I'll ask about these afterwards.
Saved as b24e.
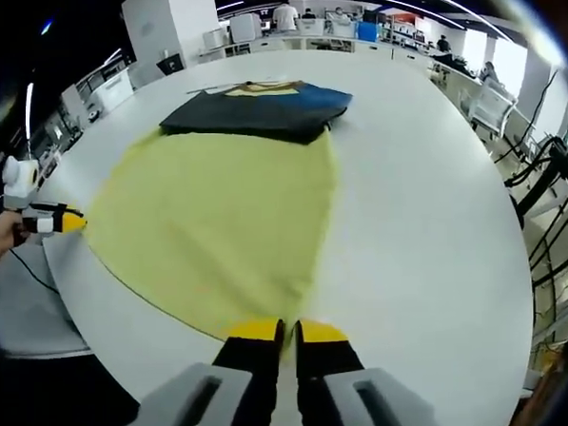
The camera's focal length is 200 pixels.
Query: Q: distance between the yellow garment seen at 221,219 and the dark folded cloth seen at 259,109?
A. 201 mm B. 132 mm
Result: A. 201 mm
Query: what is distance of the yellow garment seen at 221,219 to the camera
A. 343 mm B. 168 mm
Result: B. 168 mm
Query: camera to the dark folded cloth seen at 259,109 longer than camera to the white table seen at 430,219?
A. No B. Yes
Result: B. Yes
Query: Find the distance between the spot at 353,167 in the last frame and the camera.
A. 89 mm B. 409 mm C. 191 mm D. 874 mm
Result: C. 191 mm
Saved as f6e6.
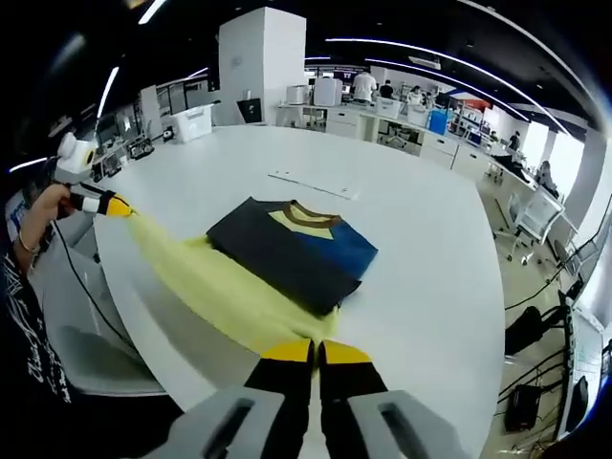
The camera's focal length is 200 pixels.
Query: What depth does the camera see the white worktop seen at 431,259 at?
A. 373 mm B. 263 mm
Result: A. 373 mm
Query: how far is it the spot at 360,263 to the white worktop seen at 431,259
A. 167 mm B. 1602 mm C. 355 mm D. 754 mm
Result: A. 167 mm
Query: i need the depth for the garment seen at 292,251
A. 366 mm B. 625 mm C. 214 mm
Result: A. 366 mm
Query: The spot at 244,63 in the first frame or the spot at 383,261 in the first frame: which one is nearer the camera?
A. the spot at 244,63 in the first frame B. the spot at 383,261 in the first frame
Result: B. the spot at 383,261 in the first frame
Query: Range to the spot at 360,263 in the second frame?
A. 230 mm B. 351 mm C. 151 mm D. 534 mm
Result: B. 351 mm
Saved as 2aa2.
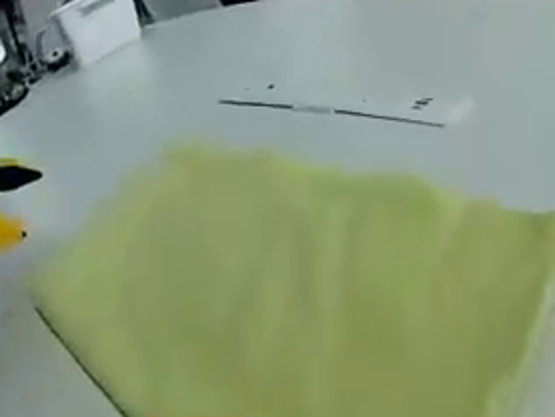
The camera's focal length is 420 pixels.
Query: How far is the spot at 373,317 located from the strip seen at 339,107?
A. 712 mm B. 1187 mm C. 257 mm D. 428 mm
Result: C. 257 mm
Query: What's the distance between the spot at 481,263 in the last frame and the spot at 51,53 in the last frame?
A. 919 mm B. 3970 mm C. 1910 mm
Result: C. 1910 mm
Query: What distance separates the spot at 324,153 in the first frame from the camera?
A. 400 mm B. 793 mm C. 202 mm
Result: C. 202 mm
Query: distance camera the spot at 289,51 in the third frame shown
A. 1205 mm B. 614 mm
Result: B. 614 mm
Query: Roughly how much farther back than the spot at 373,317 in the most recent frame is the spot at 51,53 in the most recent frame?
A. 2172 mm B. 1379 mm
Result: B. 1379 mm
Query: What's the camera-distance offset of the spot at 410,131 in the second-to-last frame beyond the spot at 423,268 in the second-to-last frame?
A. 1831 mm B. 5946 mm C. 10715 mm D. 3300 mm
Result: D. 3300 mm
